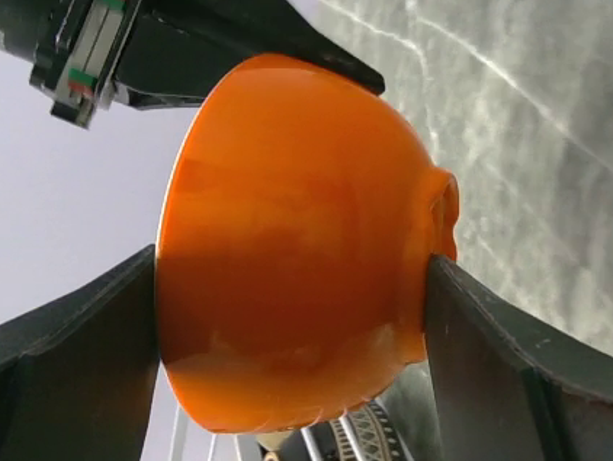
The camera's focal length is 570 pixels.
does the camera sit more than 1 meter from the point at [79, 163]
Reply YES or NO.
NO.

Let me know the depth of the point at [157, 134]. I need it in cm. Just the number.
65.3

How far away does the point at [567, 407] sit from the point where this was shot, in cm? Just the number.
6.5

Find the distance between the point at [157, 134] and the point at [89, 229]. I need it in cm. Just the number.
13.5

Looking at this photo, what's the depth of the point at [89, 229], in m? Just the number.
0.662

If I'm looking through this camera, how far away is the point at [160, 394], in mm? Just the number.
741

